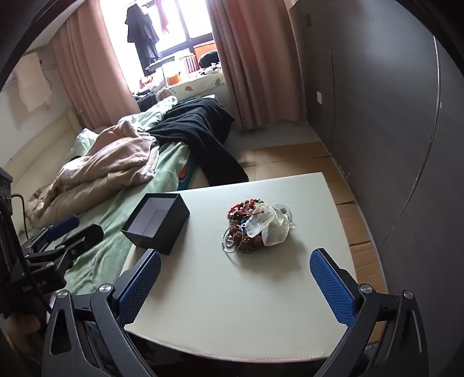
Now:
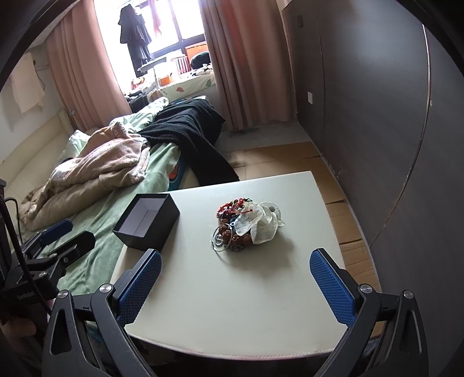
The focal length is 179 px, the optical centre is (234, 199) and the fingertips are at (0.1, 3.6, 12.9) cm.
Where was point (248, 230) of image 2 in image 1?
[259, 232]
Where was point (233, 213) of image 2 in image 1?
[244, 214]
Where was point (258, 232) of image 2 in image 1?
[270, 234]
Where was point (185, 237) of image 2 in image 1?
[195, 237]
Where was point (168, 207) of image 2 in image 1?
[178, 207]
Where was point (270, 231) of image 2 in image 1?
[281, 233]
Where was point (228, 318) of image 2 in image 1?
[236, 320]
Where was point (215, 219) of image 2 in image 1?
[226, 220]
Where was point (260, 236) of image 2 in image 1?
[272, 238]
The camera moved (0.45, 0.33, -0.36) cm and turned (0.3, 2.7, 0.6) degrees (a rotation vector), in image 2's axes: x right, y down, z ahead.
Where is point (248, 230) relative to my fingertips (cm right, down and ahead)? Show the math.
Match in image 1: (259, 232)
Lens distortion: small
Corrected for the turn = (259, 232) rotated by (-0.3, -2.7, -0.6) degrees = (251, 233)
Parallax in x = 251 - 248 = 3 px, too small to triangulate
Depth by eye: about 27.6 cm
Right of the camera = (x - centre x) * depth / focal length = (248 - 234) * 27.6 / 179 = 2.2 cm
Down from the camera = (y - centre y) * depth / focal length = (230 - 199) * 27.6 / 179 = 4.8 cm
Offset = (right, down, depth) - fingertips = (2.2, 4.8, 27.6) - (0.1, 3.6, 12.9) = (2.1, 1.2, 14.7) cm
Would the fingertips close on that exact spot? no
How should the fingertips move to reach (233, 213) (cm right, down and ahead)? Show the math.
Match in image 1: (244, 214)
Lens distortion: small
Corrected for the turn = (244, 214) rotated by (-0.3, -2.7, -0.6) degrees = (236, 215)
Parallax in x = 236 - 233 = 3 px, too small to triangulate
Depth by eye: about 32.5 cm
Right of the camera = (x - centre x) * depth / focal length = (233 - 234) * 32.5 / 179 = -0.2 cm
Down from the camera = (y - centre y) * depth / focal length = (213 - 199) * 32.5 / 179 = 2.5 cm
Offset = (right, down, depth) - fingertips = (-0.2, 2.5, 32.5) - (0.1, 3.6, 12.9) = (-0.3, -1.1, 19.6) cm
Would the fingertips close on that exact spot? no
